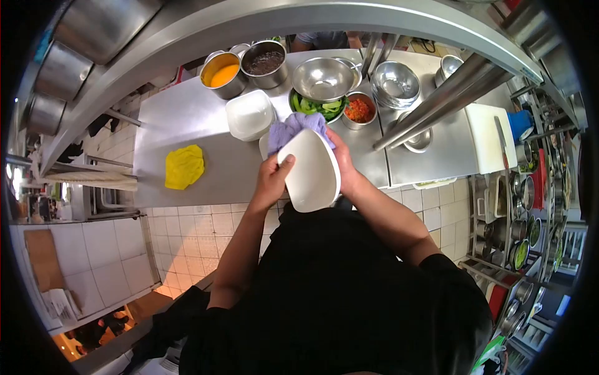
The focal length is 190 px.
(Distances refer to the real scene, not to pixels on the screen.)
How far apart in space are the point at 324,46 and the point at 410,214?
1.172 m

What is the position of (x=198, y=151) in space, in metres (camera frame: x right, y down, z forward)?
(-0.404, -0.102, 0.685)

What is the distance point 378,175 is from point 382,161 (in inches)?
2.03

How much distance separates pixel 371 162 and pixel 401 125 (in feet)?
0.824

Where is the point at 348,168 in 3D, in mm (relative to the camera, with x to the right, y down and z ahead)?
(99, -19, 392)

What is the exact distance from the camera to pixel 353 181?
40.0cm

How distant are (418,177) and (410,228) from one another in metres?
0.393

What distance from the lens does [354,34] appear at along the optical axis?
77.9cm

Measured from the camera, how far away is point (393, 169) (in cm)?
63.5

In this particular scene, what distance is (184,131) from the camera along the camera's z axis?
27.66 inches

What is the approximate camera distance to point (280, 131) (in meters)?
0.422

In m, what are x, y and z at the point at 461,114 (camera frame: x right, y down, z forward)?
(0.718, -0.279, 0.594)

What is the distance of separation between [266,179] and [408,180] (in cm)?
52.7

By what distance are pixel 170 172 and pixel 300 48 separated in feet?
3.076

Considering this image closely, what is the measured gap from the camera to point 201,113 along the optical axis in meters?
0.713

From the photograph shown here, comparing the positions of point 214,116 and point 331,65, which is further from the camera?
point 214,116

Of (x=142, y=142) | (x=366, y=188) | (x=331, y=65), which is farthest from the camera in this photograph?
(x=142, y=142)

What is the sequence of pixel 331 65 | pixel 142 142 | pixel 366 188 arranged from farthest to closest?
pixel 142 142 → pixel 331 65 → pixel 366 188

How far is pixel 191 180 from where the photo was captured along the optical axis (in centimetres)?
67.8

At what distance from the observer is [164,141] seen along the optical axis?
0.695 m

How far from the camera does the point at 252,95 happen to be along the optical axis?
0.579 meters

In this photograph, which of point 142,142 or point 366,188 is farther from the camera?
point 142,142
